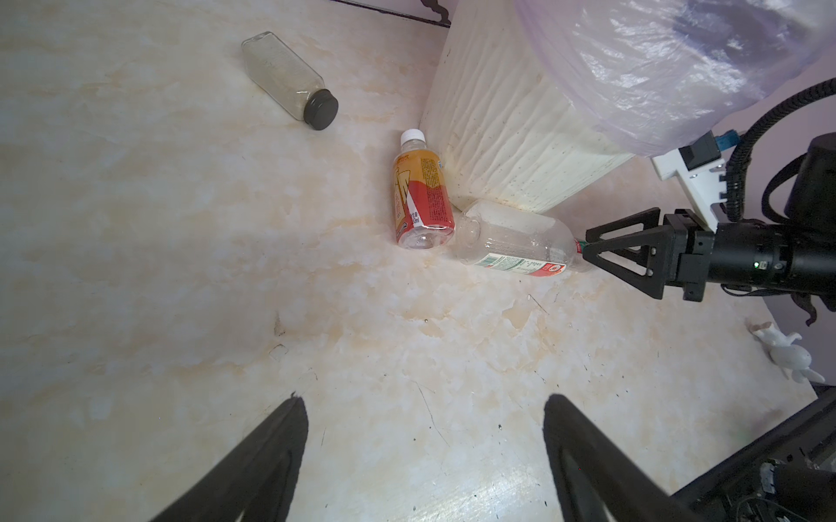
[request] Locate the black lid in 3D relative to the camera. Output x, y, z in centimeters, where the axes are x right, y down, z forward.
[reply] [-11.2, -15.1, 32.6]
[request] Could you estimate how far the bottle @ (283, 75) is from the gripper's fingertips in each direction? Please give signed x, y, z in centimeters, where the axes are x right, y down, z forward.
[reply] [-15.2, -23.2, 22.5]
